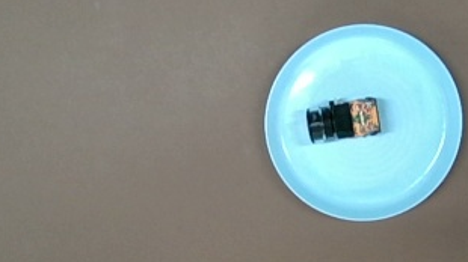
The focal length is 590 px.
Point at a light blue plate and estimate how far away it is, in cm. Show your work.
Position in the image: (373, 176)
Edges: (264, 122), (461, 122)
Apparent span = 461 - 264 = 197 px
Physical span ~ 18.6 cm
Distance from the camera = focal length * physical span / apparent span = 590 * 18.6 / 197 = 55.7 cm
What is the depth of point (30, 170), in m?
0.625
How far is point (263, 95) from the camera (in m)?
0.580
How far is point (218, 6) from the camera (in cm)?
57.1
